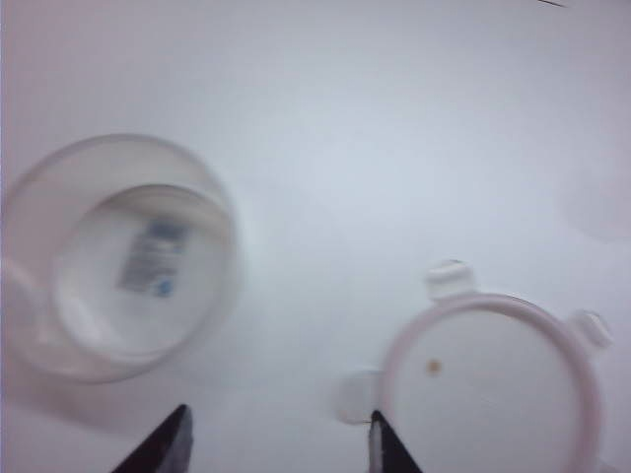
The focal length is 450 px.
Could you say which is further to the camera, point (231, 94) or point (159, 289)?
point (231, 94)

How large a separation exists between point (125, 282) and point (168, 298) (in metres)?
0.035

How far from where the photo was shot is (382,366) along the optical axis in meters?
0.328

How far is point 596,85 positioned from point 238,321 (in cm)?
35.5

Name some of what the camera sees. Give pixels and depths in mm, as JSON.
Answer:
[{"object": "lid", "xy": [489, 389], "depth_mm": 322}, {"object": "round box", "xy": [118, 255], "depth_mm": 345}]

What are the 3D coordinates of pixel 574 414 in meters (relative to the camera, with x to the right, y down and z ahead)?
(0.178, 0.126, 0.317)

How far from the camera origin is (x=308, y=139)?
37.0 centimetres

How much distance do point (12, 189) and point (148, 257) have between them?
4.99 inches

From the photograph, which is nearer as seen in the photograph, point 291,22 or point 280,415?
point 280,415

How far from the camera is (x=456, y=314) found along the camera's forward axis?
0.334 meters

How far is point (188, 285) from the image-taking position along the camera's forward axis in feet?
1.114

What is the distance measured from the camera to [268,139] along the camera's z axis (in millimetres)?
370

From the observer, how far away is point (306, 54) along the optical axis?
1.271ft

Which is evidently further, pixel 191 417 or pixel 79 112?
pixel 79 112

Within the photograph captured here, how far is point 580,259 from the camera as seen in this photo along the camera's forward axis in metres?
0.346

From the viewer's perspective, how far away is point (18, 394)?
323mm

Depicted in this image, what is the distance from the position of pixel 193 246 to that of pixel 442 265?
0.192m

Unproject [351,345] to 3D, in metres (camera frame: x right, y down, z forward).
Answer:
(0.022, 0.082, 0.331)
